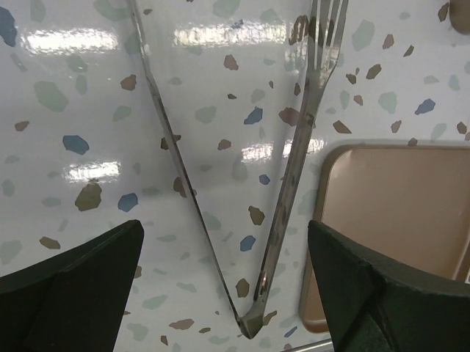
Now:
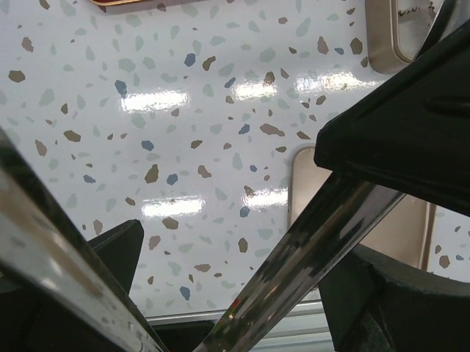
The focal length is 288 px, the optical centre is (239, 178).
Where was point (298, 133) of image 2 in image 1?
[335, 124]
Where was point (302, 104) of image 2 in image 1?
[347, 77]
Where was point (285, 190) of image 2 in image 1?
[307, 210]
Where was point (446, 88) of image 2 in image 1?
moved
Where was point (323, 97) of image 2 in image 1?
[377, 67]
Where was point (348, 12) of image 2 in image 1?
out of view
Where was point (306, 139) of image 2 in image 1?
[346, 134]
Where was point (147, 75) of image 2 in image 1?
[62, 0]
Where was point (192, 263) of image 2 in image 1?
[165, 321]
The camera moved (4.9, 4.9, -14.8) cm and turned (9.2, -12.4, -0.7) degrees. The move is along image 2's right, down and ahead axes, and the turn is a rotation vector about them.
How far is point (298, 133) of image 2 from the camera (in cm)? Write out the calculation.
Same point in image 1: (335, 124)
Lens distortion: small
Without the rotation = (335, 124) rotated by (-9.2, 12.4, 0.7) degrees = (409, 170)
Shift in x = 409 - 298 = 111 px
Pixels from centre = 409 - 239 = 170 px
Depth = (focal length · move right - pixels from centre · move ahead) / shift = (288 · 4.9 - 170 · (-14.8)) / 111 = (1411.2 - (-2516)) / 111 = 3927.2 / 111 = 35.4 cm
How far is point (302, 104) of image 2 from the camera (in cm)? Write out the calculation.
Same point in image 1: (347, 77)
Lens distortion: small
Without the rotation = (347, 77) rotated by (-9.2, 12.4, 0.7) degrees = (420, 120)
Shift in x = 420 - 302 = 118 px
Pixels from centre = 420 - 239 = 181 px
Depth = (focal length · move right - pixels from centre · move ahead) / shift = (288 · 4.9 - 181 · (-14.8)) / 118 = (1411.2 - (-2678.8)) / 118 = 4090 / 118 = 34.7 cm
